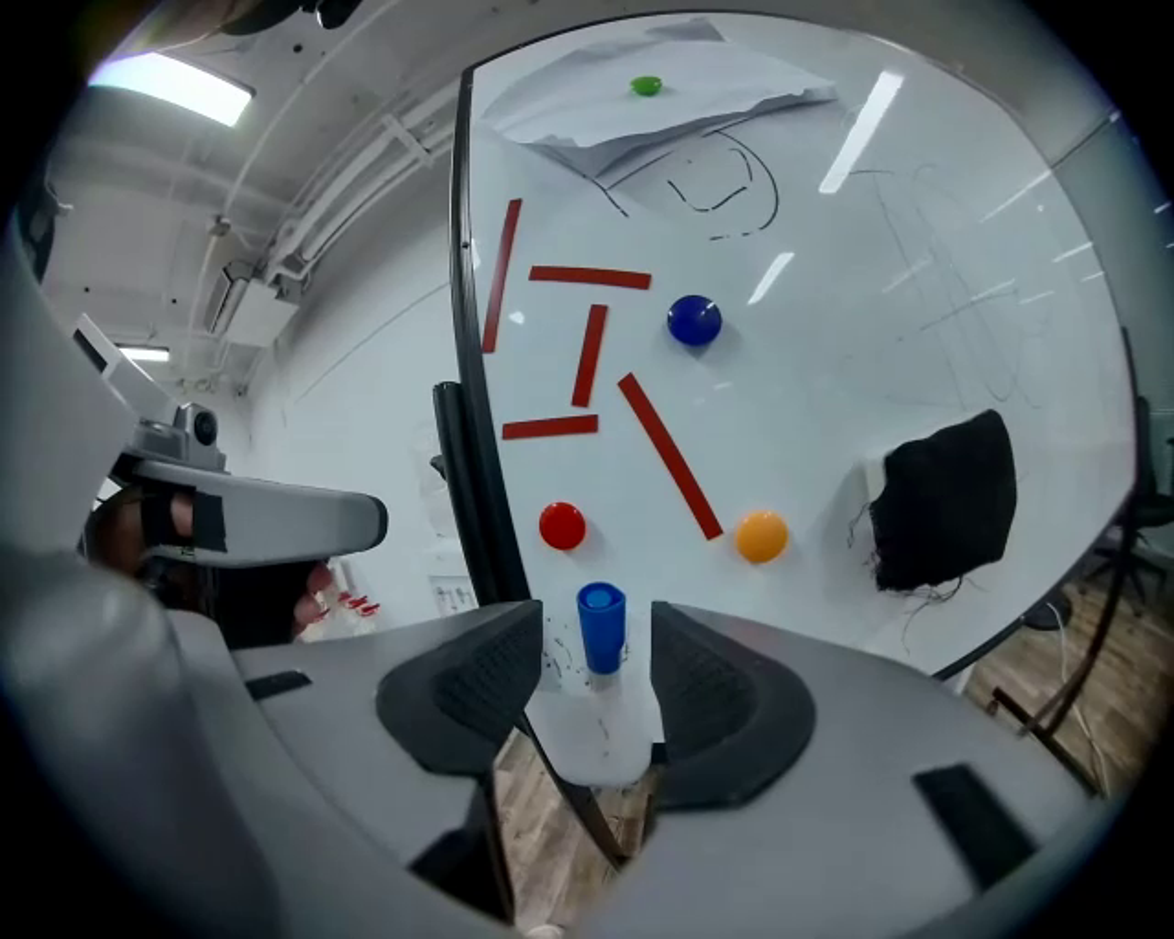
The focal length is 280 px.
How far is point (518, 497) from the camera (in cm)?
17.7
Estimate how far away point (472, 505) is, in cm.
17.8
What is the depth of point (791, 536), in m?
0.135
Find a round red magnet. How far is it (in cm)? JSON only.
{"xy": [560, 523], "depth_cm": 16.3}
